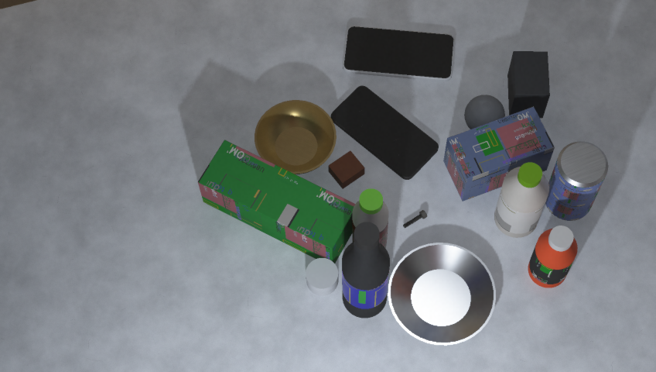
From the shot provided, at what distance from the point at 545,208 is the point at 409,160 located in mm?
199

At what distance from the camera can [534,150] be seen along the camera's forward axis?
1.65 meters

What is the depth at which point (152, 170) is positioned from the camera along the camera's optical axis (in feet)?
5.67

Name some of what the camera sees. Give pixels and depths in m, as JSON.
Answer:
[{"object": "bottle", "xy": [365, 273], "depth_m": 1.493}]

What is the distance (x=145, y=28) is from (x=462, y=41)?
1.547 feet

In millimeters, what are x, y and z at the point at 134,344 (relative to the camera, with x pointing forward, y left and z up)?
(1625, 257, -210)

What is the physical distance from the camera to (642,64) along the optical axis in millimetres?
1782

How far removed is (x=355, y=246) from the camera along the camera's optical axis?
1.46 m

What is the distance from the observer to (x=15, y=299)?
1653mm

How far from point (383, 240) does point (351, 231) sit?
2.39 inches

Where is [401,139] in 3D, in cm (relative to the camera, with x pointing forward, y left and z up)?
(173.1, -10.4, 6.6)

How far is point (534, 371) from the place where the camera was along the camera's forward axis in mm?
1602

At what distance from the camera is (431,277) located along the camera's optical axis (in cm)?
165.2

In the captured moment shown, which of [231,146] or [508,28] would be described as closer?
[231,146]

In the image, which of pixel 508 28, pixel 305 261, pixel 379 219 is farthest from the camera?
pixel 508 28

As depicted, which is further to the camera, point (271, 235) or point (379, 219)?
point (271, 235)

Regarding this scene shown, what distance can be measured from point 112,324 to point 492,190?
1.808ft

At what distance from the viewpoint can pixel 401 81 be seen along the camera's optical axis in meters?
1.78
